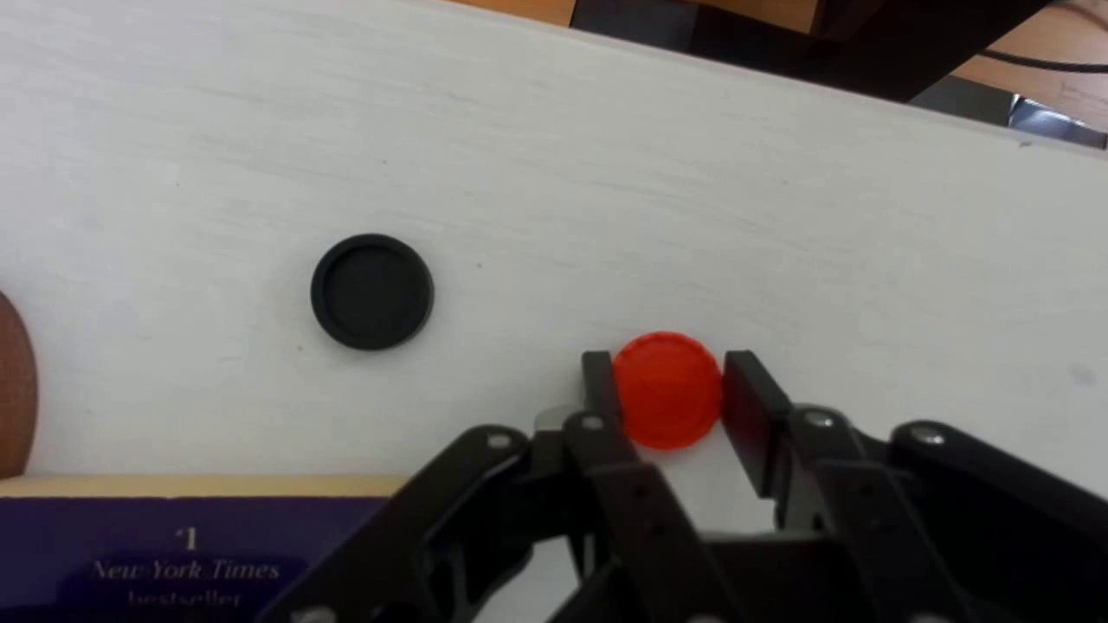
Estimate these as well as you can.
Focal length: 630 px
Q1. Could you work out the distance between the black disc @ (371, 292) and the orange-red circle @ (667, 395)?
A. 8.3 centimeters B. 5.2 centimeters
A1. A. 8.3 centimeters

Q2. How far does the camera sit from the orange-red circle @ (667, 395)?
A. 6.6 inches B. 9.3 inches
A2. A. 6.6 inches

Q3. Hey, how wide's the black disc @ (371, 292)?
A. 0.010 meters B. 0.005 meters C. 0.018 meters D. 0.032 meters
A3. D. 0.032 meters

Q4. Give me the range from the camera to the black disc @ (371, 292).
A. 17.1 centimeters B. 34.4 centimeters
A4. A. 17.1 centimeters

